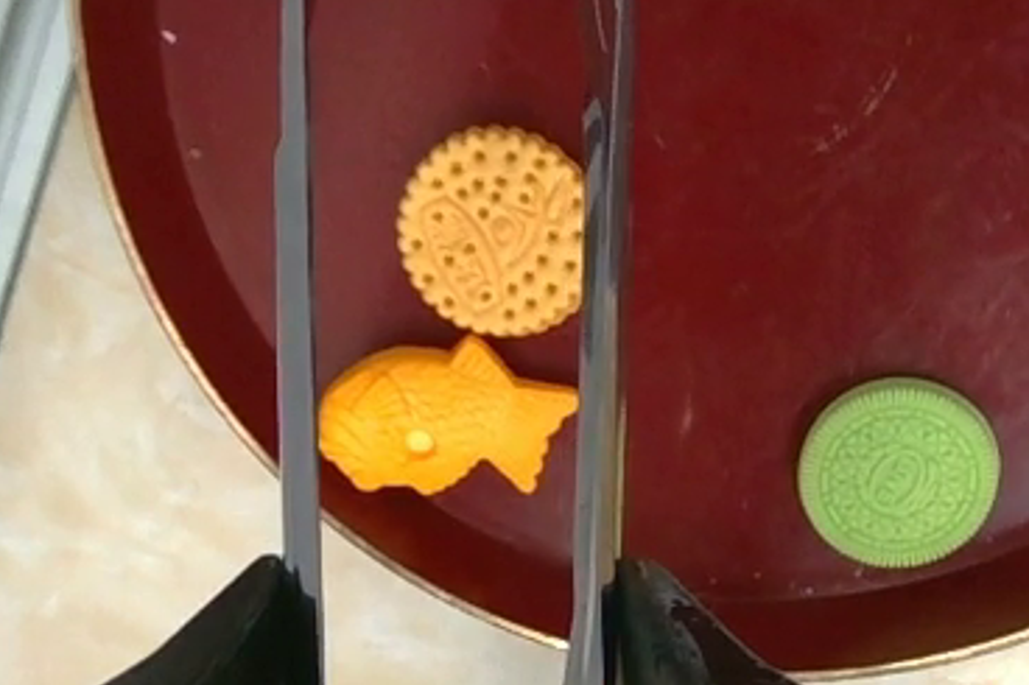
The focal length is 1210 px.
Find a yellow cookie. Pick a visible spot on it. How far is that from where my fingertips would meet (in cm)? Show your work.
Where the fingertips would meet: pixel (453, 591), depth ≈ 14.9 cm
Yellow cookie: pixel (496, 183), depth ≈ 27.5 cm
Forward = object depth − fingertip depth = 27.5 − 14.9 = 12.6 cm
Right of the fingertips ≈ 1.0 cm
Down from the fingertips ≈ -7.6 cm
Straight-line distance = √(forward² + right² + down²) = √(12.6² + 1.0² + (-7.6)²) = 14.7 cm
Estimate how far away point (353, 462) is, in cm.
29.5
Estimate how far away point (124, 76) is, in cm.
28.6
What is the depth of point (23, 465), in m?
0.34
